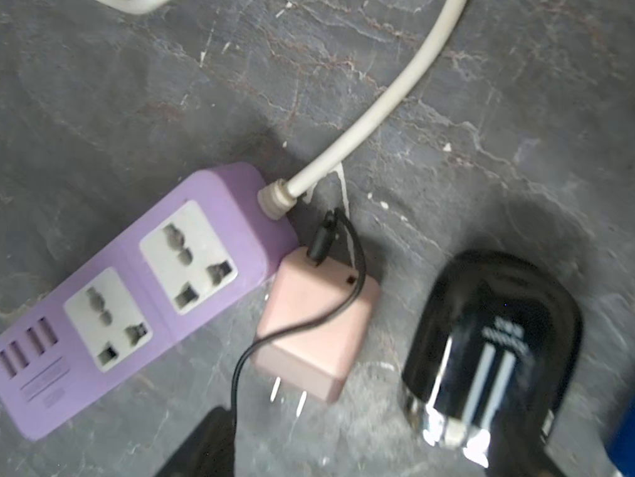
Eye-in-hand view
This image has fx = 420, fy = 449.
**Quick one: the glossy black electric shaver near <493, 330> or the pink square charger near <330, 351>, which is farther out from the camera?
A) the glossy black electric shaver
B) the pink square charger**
B

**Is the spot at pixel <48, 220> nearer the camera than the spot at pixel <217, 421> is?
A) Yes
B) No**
B

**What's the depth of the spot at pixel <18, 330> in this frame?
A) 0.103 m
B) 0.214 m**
B

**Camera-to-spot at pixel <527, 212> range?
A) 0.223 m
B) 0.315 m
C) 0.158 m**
C

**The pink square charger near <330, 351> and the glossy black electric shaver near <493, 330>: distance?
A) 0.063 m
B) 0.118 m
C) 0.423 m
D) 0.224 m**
A

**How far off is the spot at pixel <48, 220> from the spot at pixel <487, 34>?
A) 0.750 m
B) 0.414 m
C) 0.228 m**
C

